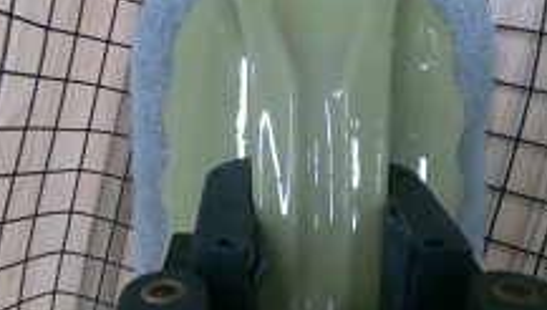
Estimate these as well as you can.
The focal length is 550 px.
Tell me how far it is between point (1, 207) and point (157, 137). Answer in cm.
Approx. 10.0 centimetres

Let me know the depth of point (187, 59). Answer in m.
Approx. 0.099 metres

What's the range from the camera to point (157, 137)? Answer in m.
Approx. 0.112 metres

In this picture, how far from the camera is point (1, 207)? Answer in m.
Approx. 0.181 metres

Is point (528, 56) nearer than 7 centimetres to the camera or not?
No

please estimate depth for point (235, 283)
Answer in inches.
Approx. 2.9 inches

